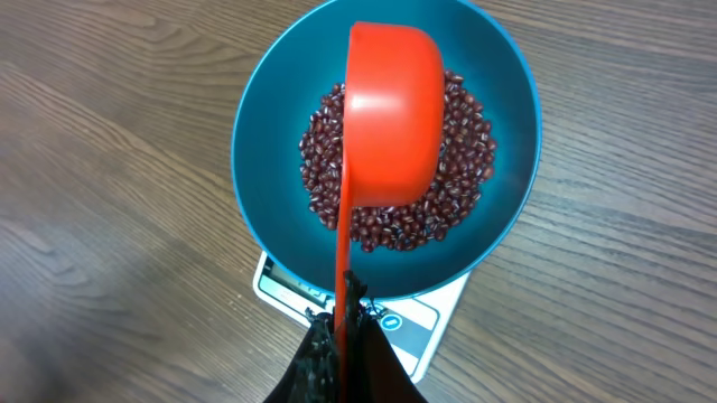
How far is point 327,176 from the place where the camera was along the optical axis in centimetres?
24.6

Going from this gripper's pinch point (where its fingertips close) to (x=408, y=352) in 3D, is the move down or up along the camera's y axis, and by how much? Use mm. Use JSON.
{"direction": "down", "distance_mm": 72}

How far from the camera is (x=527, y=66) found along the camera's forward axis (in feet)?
0.536

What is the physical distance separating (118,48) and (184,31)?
0.094 meters

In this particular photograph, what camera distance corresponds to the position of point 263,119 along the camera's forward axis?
230mm

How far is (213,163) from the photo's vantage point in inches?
13.63

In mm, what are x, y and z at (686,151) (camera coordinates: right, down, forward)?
(209, -30, 227)

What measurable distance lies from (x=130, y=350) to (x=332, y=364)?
386mm

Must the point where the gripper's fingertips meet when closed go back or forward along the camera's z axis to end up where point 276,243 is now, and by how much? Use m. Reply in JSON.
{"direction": "forward", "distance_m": 0.116}

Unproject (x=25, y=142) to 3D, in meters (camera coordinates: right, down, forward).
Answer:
(-0.407, -0.070, 0.444)

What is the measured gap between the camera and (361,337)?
0.078 meters

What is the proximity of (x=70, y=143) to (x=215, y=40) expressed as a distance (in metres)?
0.220

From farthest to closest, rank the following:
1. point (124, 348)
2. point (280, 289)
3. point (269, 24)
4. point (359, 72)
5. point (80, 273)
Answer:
point (80, 273), point (124, 348), point (269, 24), point (280, 289), point (359, 72)

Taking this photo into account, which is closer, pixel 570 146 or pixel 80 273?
pixel 570 146

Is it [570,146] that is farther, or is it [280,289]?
[280,289]

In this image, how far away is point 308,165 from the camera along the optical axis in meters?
0.251

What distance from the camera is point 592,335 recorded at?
0.770ft

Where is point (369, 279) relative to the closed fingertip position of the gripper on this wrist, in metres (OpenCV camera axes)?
(0.008, 0.010, 0.112)

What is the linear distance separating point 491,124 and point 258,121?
14.3cm

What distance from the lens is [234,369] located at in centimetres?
31.9

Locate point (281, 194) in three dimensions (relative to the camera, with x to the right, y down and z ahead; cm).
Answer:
(-4.9, -0.4, 24.0)

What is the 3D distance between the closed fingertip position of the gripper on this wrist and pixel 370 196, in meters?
0.041

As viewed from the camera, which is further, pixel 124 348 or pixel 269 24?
pixel 124 348

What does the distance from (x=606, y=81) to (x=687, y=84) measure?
0.145ft

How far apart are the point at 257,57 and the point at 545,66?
0.807ft

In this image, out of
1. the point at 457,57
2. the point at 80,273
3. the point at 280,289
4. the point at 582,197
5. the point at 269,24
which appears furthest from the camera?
the point at 80,273

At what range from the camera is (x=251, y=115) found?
0.221 m
